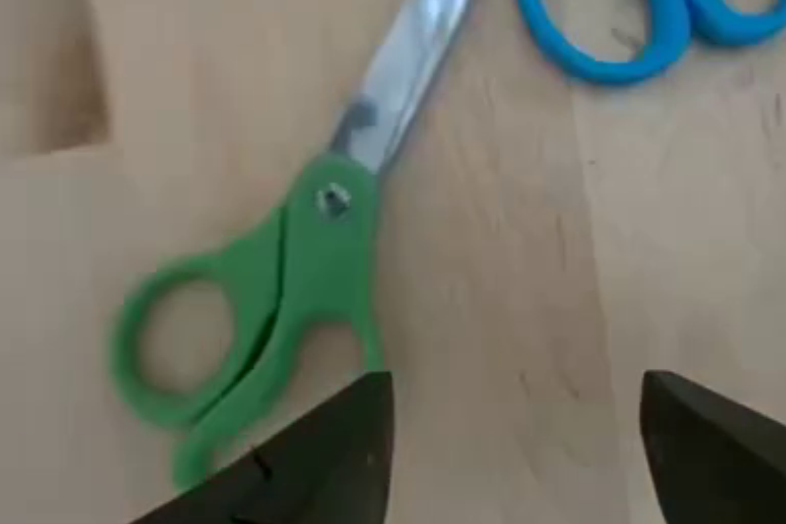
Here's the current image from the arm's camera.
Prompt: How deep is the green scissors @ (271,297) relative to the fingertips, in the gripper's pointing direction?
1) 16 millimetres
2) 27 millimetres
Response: 2

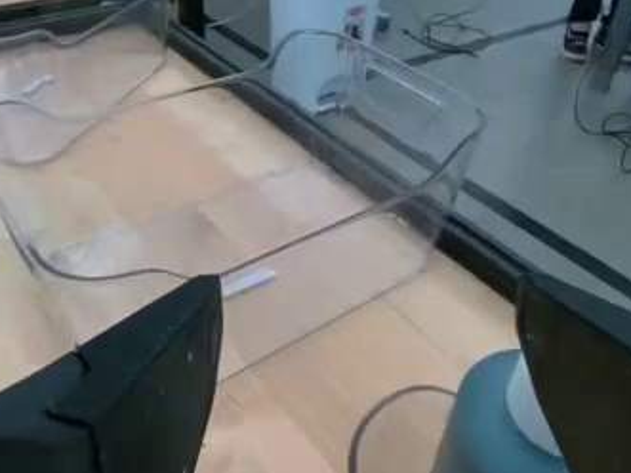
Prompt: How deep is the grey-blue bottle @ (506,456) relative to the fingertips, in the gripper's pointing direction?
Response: 17 millimetres

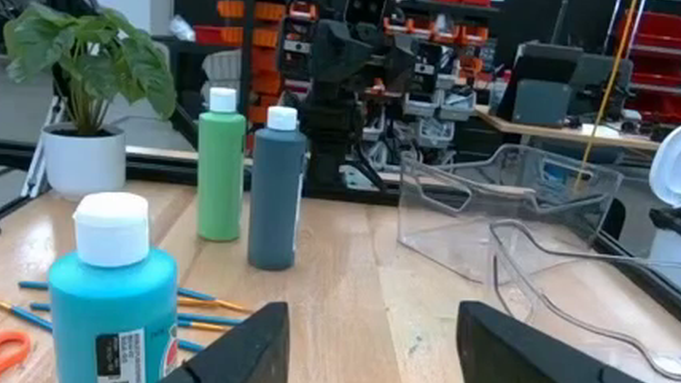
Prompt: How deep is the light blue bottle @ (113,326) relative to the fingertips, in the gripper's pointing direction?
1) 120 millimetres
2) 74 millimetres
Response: 2

